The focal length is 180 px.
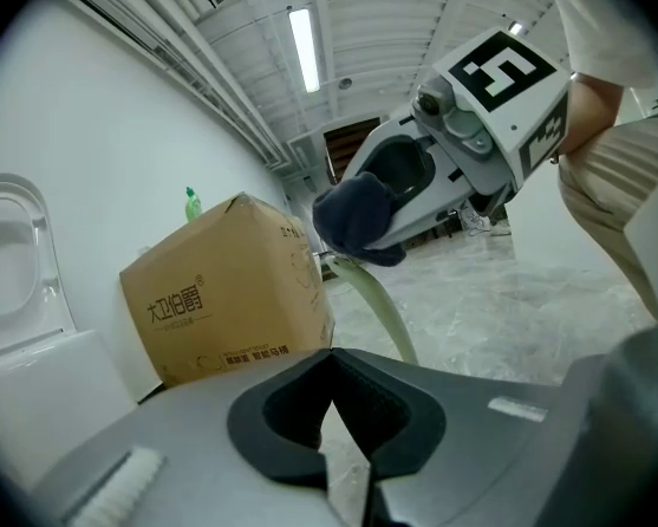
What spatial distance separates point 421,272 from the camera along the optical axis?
4.481 ft

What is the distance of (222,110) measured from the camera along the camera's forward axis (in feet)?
5.478

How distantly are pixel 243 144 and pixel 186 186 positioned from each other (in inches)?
74.41

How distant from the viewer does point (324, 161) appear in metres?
4.184

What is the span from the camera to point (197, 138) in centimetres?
131.5

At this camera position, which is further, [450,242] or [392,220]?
[450,242]

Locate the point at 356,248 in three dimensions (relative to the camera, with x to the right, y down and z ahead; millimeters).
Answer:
(22, -12, 141)

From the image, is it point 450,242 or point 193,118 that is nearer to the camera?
point 193,118

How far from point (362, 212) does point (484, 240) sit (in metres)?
2.157

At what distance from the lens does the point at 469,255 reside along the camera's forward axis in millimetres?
1256

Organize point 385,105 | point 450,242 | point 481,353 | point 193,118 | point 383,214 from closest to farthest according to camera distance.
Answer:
point 383,214, point 481,353, point 193,118, point 450,242, point 385,105

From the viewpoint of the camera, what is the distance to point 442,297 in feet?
2.690

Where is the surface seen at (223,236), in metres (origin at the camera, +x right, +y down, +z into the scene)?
(-0.291, -0.073, 0.452)

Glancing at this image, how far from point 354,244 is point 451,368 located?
515 millimetres

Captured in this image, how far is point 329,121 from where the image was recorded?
2.769m

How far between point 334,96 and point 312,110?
1.681 ft

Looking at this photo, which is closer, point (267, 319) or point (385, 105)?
point (267, 319)

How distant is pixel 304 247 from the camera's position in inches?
31.19

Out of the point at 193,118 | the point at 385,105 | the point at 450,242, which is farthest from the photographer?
the point at 385,105

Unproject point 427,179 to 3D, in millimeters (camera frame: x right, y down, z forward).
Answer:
(72, -63, 114)

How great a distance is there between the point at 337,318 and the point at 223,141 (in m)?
2.467

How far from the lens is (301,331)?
50.5 cm

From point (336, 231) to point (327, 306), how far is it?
0.811 metres
